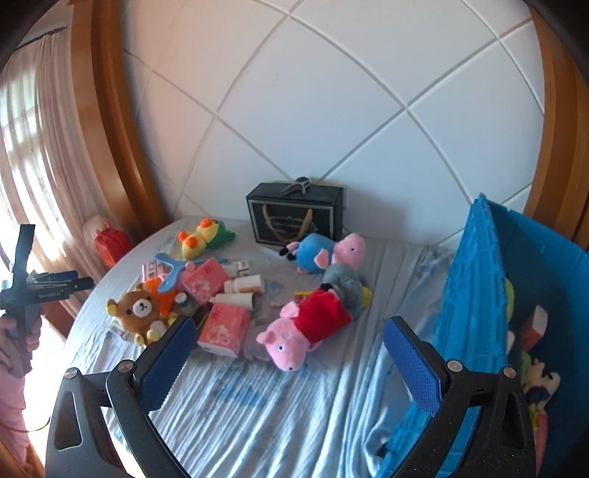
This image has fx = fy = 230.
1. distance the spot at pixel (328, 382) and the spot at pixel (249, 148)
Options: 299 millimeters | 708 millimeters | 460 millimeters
708 millimeters
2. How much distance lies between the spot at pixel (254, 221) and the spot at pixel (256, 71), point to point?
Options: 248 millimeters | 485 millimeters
485 millimeters
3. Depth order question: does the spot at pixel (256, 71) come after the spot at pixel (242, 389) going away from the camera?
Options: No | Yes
Yes
